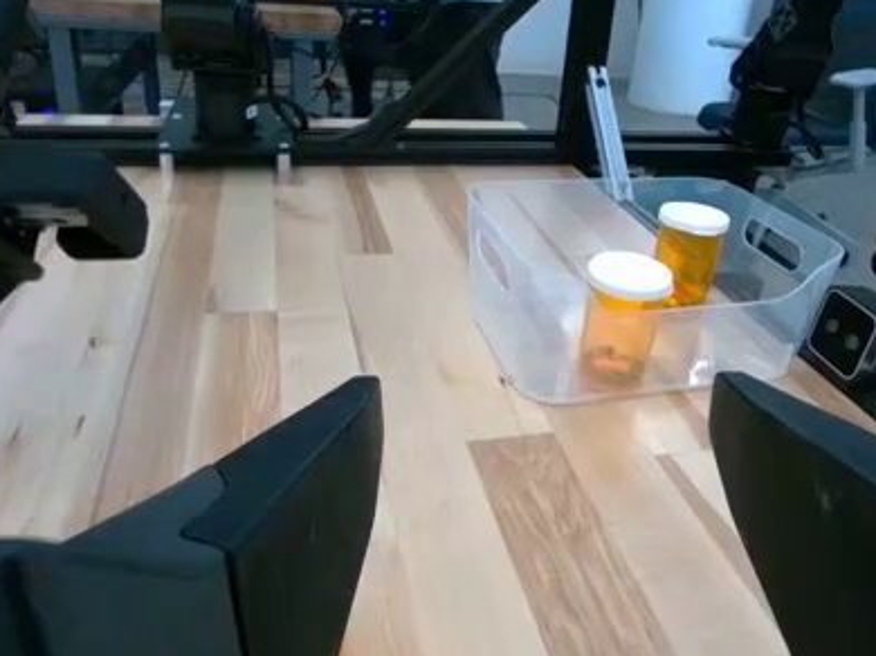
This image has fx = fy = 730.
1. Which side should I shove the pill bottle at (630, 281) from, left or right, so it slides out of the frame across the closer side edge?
left
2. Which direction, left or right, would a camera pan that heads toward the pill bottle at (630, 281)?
right
